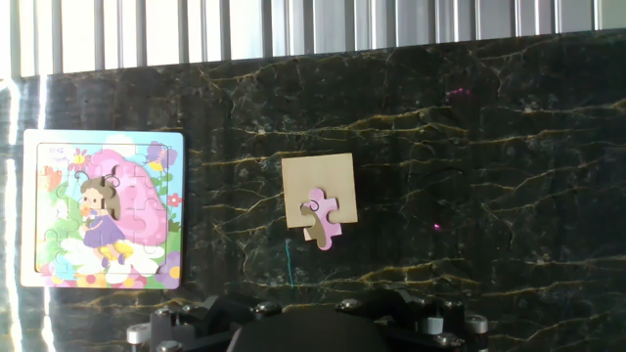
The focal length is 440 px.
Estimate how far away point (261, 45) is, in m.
0.427
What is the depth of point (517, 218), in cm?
42.8
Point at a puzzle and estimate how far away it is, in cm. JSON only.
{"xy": [103, 210], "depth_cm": 41.8}
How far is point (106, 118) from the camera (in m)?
0.422
